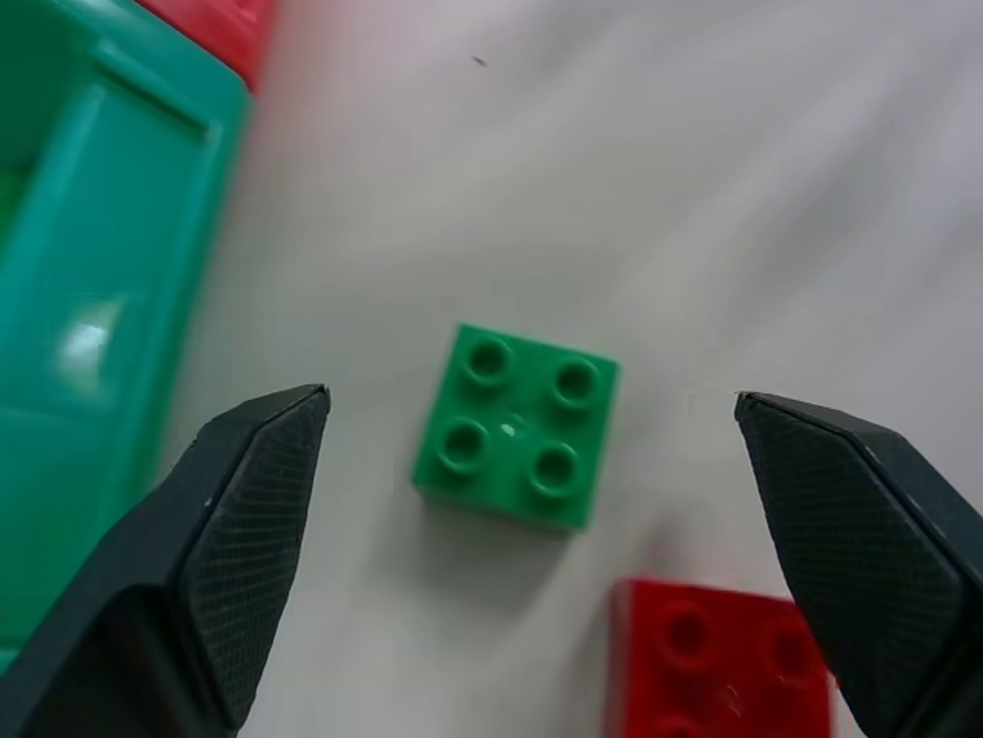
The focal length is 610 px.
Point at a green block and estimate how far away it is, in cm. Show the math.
Location: (516, 426)
Edge pixels: (496, 513), (536, 341)
Size in pixels = √((536 − 496)² + (513 − 341)²) = 177 px
Real size ≈ 3.3 cm
Distance from the camera = focal length × real size / size in pixels = 610 × 3.3 / 177 = 11.4 cm
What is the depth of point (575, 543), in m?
0.116
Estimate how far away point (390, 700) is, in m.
0.110
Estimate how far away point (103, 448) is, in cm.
9.3
